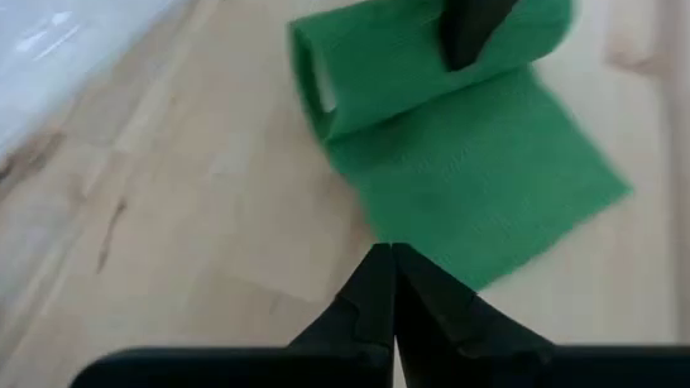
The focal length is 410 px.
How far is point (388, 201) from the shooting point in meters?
0.152

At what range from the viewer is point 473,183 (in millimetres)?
157

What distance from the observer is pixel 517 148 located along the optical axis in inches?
6.44

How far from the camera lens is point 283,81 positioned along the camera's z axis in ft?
0.578

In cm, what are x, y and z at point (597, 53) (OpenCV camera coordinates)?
(12.0, -6.6, 19.2)

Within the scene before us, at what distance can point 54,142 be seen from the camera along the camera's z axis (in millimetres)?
160

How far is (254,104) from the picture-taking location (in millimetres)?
171

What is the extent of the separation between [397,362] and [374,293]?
0.226 feet

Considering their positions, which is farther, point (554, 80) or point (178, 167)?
point (554, 80)

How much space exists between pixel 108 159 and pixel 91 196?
16mm

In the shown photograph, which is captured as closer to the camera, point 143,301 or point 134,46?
point 143,301

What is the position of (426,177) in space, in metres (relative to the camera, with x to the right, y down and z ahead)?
(0.031, -0.006, 0.155)

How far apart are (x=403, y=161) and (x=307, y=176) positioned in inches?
1.47

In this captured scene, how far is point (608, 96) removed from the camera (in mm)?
183

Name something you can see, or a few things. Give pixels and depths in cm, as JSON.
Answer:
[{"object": "cylinder", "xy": [432, 53], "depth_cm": 13.1}]

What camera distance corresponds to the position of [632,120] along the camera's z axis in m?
0.179

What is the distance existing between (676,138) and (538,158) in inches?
2.71
